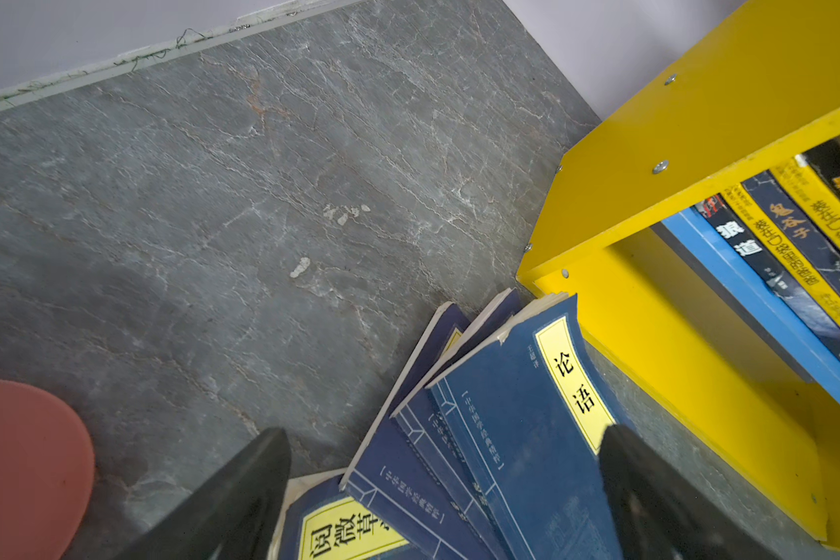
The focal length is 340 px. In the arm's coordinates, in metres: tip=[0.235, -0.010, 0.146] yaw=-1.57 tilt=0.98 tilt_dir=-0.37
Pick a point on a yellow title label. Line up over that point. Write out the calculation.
Yellow title label: at (344, 533)
Going straight down, the gripper lands at: (326, 433)
Gap right in the picture ≈ 0.012 m
Gap up in the picture ≈ -0.045 m
Picture right, in the arm's axes = (cos(yaw), sin(yaw)) = (cos(-1.57), sin(-1.57)) = (0.001, -1.000)
Picture up, in the arm's axes = (-sin(yaw), cos(yaw)) = (1.000, 0.001)
Move = gap right × picture right + gap up × picture up = 0.012 × (0.001, -1.000) + (-0.045) × (1.000, 0.001) = (-0.045, -0.012) m
Target = tip + move = (0.235, -0.010) + (-0.045, -0.012) = (0.190, -0.022) m
Distance to move = √((-0.045)² + (-0.012)²) = 0.047 m
Already lined up (within 0.02 m)? 0.047 ≥ 0.02, so no
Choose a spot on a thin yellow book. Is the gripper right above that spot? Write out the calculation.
Thin yellow book: at (738, 198)
Going straight down, the gripper lands at: (326, 433)
Gap right in the picture ≈ 0.189 m
Gap up in the picture ≈ 0.118 m
Picture right, in the arm's axes = (cos(yaw), sin(yaw)) = (cos(-1.57), sin(-1.57)) = (0.001, -1.000)
Picture up, in the arm's axes = (-sin(yaw), cos(yaw)) = (1.000, 0.001)
Move = gap right × picture right + gap up × picture up = 0.189 × (0.001, -1.000) + 0.118 × (1.000, 0.001) = (0.118, -0.189) m
Target = tip + move = (0.235, -0.010) + (0.118, -0.189) = (0.353, -0.199) m
Distance to move = √(0.118² + (-0.189)²) = 0.223 m
Lined up (within 0.02 m)? 0.223 ≥ 0.02, so no
